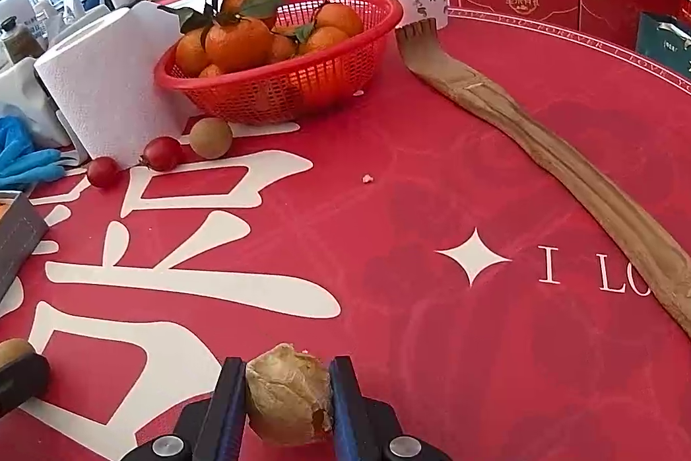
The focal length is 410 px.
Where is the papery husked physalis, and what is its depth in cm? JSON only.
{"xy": [288, 397], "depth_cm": 10.1}
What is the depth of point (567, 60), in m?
0.224
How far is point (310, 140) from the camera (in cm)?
22.4
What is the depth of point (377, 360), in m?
0.134
